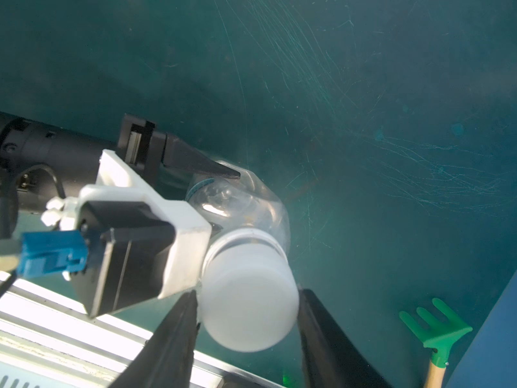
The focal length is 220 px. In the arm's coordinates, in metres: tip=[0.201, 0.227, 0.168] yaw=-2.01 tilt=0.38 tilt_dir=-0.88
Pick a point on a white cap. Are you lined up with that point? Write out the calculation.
White cap: at (249, 291)
Where the gripper would land: (244, 306)
Error right in the image ≈ 0.002 m
Error up in the image ≈ 0.011 m
Image right, in the arm's axes = (cos(yaw), sin(yaw)) = (cos(-2.01), sin(-2.01)) = (-0.425, -0.905)
Image up, in the arm's axes = (-sin(yaw), cos(yaw)) = (0.905, -0.425)
Move = error right × image right + error up × image up = 0.002 × (-0.425, -0.905) + 0.011 × (0.905, -0.425) = (0.009, -0.006) m
Target = tip + move = (0.201, 0.227) + (0.009, -0.006) = (0.210, 0.221) m
Length of the move = √(0.009² + (-0.006)²) = 0.011 m
Lined up (within 0.02 m)? 0.011 < 0.02, so yes
